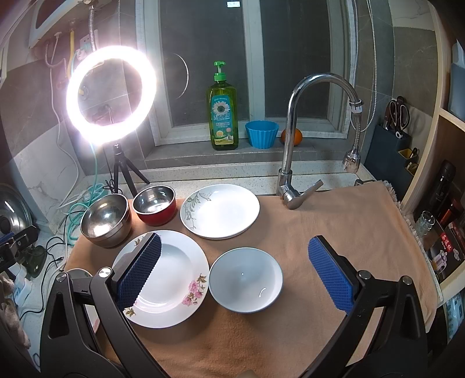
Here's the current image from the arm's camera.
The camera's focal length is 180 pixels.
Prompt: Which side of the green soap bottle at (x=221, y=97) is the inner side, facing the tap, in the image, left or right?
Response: Right

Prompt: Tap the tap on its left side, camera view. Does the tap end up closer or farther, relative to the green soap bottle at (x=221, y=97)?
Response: Farther

